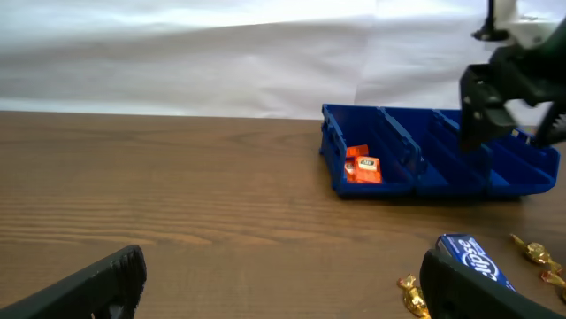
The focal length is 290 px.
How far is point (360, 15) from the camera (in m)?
0.52
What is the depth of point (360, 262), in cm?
30.9
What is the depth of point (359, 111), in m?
0.49
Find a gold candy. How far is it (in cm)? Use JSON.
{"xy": [413, 299], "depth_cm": 26.9}
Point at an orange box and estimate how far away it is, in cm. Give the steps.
Location: (368, 167)
Endpoints: (355, 169), (379, 169)
Apparent size = 379 - 355 = 24 px
True size ≈ 3.4 cm
Depth = focal length * true size / apparent size = 290 * 3.4 / 24 = 41.1 cm
